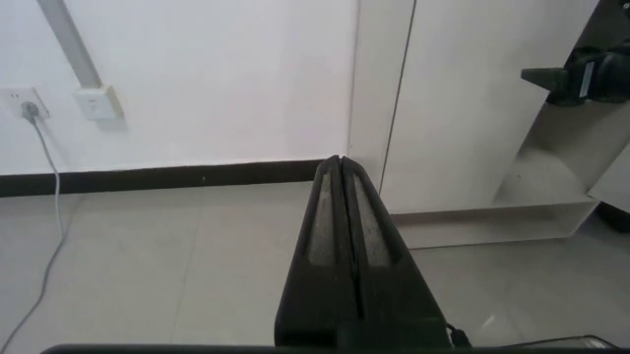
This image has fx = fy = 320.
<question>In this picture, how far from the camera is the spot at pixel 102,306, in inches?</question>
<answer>22.2in</answer>
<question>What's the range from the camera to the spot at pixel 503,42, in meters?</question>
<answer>0.376m</answer>
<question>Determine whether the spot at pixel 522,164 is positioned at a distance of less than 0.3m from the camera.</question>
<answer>Nope</answer>
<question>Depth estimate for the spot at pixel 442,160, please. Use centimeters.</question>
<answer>48.9cm</answer>
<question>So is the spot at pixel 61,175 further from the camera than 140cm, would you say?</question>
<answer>Nope</answer>
